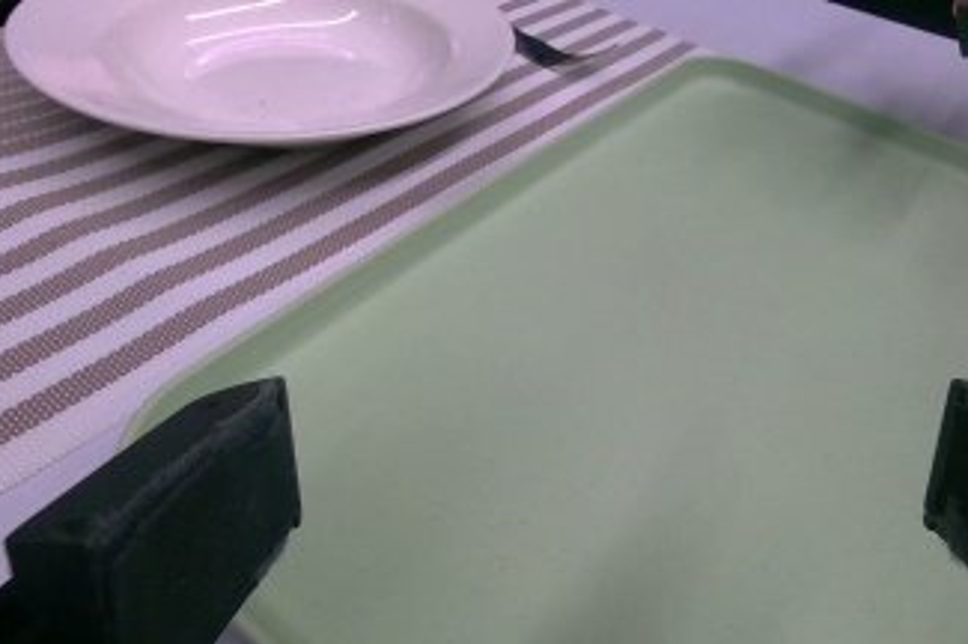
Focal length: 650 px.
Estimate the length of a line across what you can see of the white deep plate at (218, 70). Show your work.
Physical size ≈ 18.3 cm
Opposite edges: (22, 73), (498, 73)
Size in pixels = 498 - 22 = 476 px
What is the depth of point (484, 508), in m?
0.18
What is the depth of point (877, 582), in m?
0.17
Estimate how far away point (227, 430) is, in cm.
7.1
